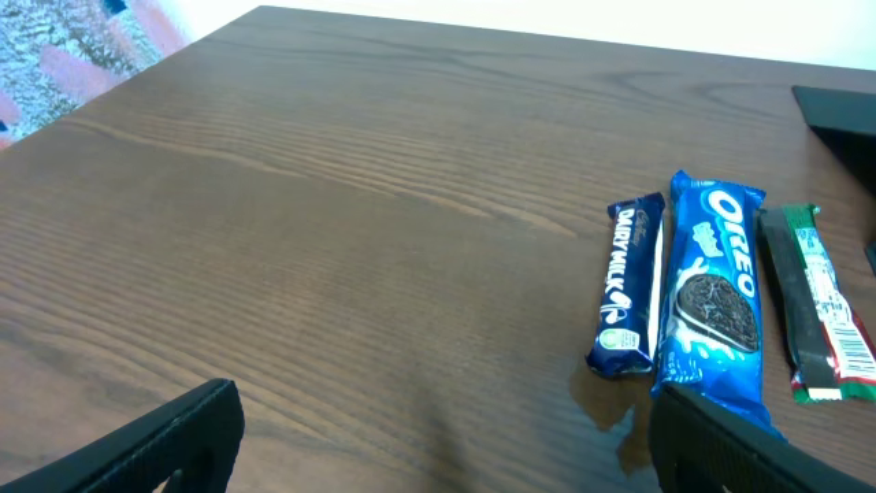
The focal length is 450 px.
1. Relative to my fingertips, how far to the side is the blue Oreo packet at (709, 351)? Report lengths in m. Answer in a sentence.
Lining my fingers up with the blue Oreo packet at (709, 351) takes a sideways move of 0.123 metres to the right.
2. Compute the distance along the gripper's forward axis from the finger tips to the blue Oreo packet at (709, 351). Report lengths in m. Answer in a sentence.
The forward offset of the blue Oreo packet at (709, 351) from the gripper's fingertips along the gripper's axis is 0.090 metres.
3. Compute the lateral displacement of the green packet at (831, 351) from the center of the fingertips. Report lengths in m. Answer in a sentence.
The lateral move that lines the hand up with the green packet at (831, 351) is 0.195 metres to the right.
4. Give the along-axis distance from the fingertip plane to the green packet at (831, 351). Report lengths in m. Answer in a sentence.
The approach-axis offset between the TCP and the green packet at (831, 351) is 0.104 metres.
